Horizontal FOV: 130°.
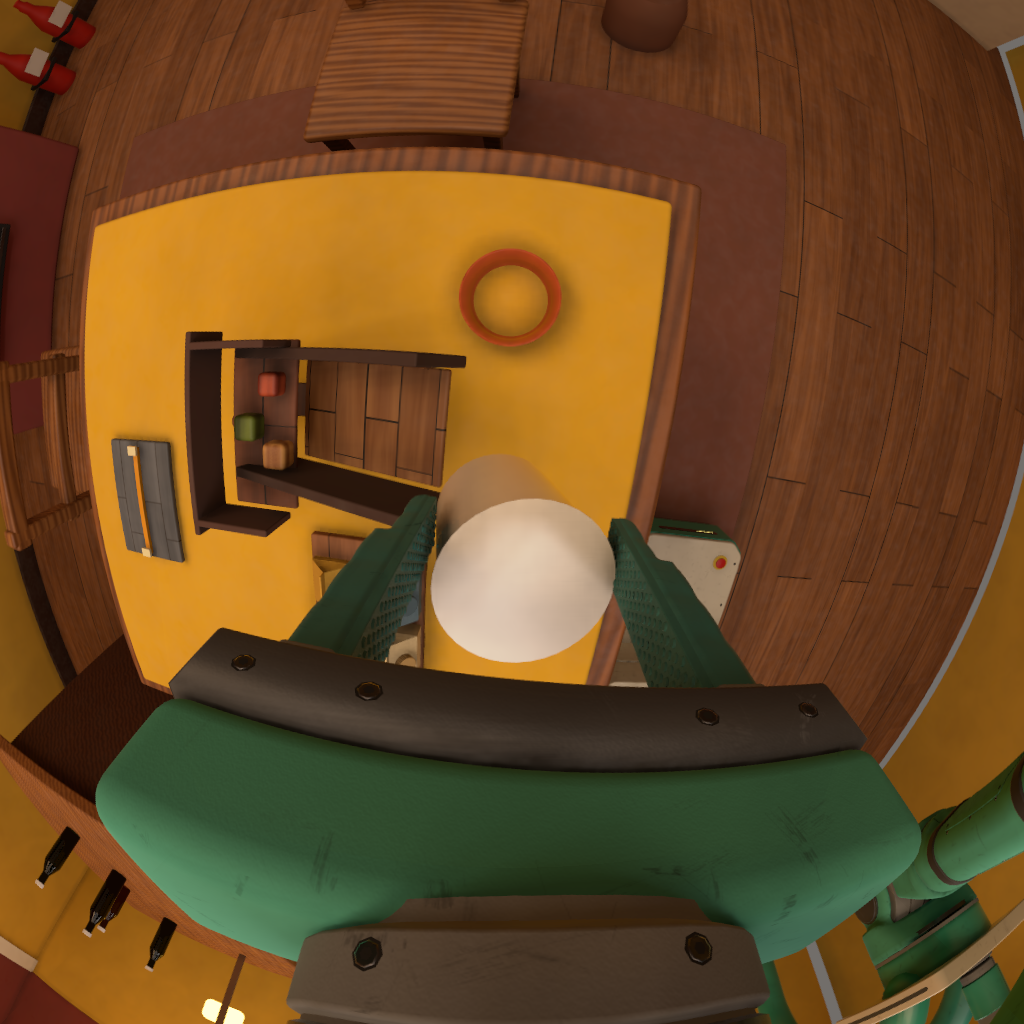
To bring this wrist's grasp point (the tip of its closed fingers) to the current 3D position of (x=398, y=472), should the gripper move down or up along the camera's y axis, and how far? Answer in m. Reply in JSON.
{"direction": "up", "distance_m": 0.054}

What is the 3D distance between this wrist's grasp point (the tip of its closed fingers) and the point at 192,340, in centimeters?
39.9

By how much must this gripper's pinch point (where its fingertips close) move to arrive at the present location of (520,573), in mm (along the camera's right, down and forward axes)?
(-1, 15, -31)

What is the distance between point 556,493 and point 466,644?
0.075 meters

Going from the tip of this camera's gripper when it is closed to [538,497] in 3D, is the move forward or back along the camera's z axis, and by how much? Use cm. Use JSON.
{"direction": "back", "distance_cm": 3.2}

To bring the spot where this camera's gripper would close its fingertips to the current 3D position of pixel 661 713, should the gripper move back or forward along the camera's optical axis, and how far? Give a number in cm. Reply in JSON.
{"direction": "back", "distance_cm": 13.8}

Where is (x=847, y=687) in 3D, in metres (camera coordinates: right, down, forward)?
(1.693, 0.886, 1.727)

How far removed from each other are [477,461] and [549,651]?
10.6cm

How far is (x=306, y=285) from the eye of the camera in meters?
0.526

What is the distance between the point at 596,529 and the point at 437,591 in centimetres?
6.7

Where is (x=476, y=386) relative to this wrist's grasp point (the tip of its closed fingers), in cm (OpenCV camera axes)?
(-5.1, -17.3, 36.7)

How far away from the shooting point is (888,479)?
137.2 centimetres

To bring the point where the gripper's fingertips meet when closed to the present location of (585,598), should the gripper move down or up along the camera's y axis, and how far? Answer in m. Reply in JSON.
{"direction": "down", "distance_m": 0.027}

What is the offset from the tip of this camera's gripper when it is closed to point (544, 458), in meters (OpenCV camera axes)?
(0.039, -0.081, 0.398)

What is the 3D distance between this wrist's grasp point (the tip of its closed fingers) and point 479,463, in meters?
0.048

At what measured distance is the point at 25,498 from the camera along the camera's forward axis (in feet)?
4.760

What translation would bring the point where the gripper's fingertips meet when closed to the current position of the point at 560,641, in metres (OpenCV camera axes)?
(0.017, 0.048, -0.016)

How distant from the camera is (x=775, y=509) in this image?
1423mm

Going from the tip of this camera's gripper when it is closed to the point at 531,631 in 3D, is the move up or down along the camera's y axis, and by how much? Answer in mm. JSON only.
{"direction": "down", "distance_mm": 42}

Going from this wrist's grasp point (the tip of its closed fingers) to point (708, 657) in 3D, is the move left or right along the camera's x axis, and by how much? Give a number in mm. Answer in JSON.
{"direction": "right", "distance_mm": 45}
